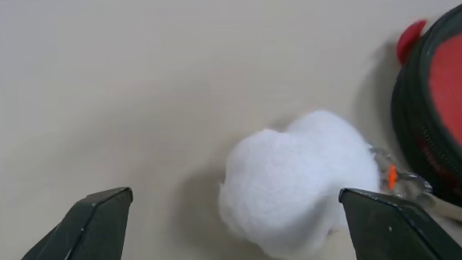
Input: How broad is the pom-pom located at <300, 182> in centimeters? No need to be exact. Number only.
Output: 6
